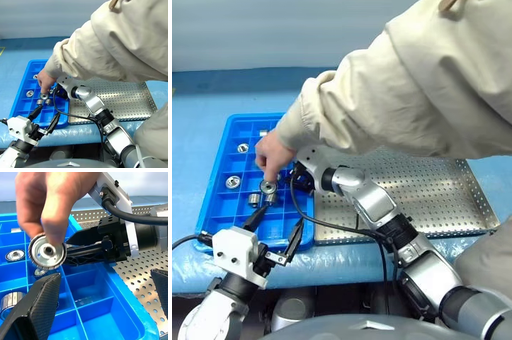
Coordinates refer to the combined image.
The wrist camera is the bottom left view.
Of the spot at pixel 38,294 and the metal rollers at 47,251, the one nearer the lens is the spot at pixel 38,294.
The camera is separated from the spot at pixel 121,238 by 0.16 m.
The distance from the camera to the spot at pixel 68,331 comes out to 0.18 m.
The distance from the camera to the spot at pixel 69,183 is 0.11 m.
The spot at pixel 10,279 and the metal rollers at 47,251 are 0.15 m apart.
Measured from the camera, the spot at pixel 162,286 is 0.09 m away.
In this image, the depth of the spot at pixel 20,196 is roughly 0.14 m.
